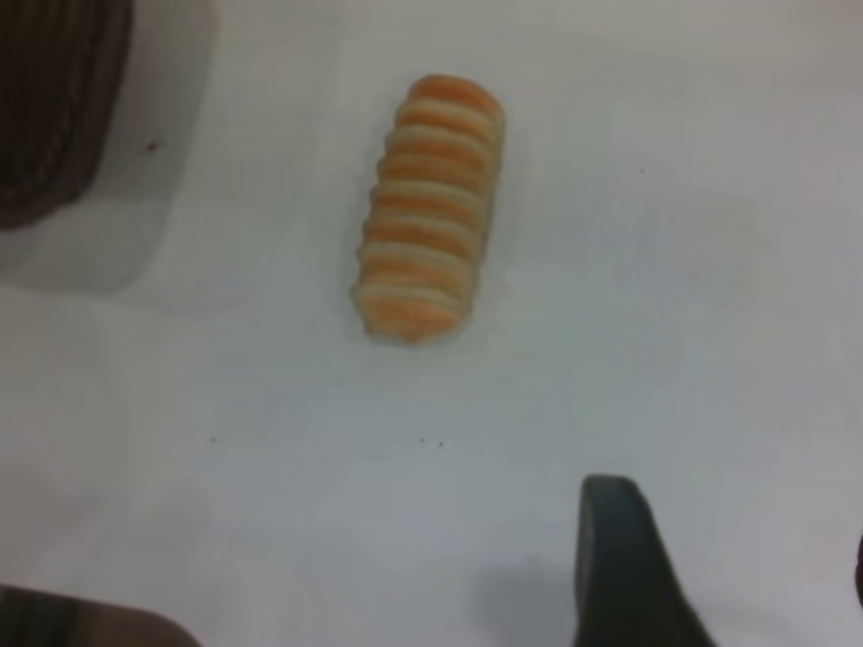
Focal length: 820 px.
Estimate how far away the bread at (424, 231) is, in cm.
43.3
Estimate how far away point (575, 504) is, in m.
0.408
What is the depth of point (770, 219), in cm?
45.0
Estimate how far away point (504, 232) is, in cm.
45.0
